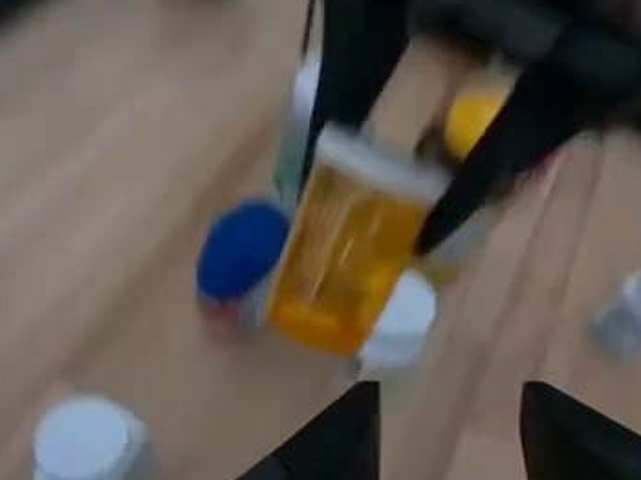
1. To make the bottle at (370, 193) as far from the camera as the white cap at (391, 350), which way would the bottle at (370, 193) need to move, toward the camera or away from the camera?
Away from the camera
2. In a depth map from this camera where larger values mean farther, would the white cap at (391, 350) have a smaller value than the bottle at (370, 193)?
No
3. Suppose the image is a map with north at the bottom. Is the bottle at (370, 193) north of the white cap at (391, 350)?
No
